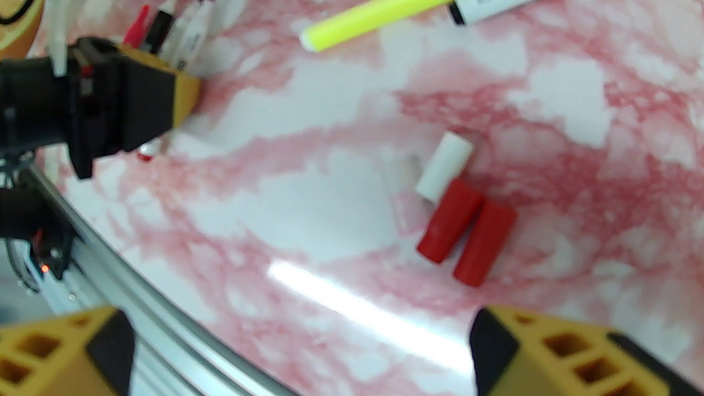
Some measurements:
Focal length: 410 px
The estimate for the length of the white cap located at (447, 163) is 3.2 cm.
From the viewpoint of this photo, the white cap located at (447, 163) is 17.5 cm away.
